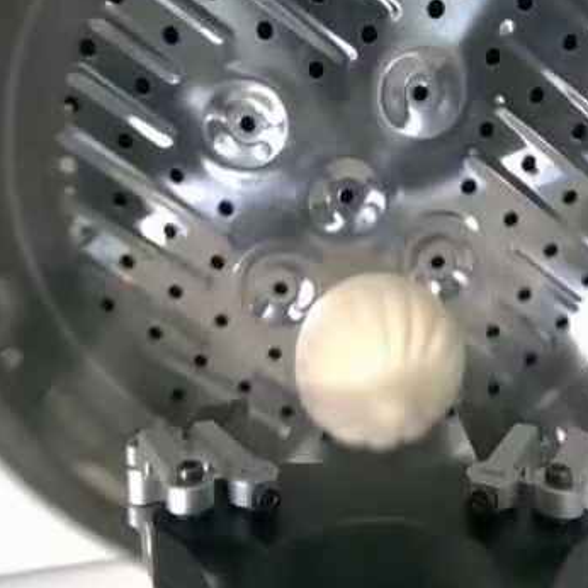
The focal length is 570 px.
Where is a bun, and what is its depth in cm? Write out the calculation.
Location: (381, 361)
Endpoints: (367, 447), (392, 274)
Apparent size = √((392 - 367)² + (447 - 274)²) = 175 px
Physical size ≈ 7.4 cm
Distance from the camera = focal length × physical size / apparent size = 570 × 7.4 / 175 = 24.1 cm
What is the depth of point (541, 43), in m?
0.223
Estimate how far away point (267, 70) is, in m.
0.223
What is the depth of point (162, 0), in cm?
21.4
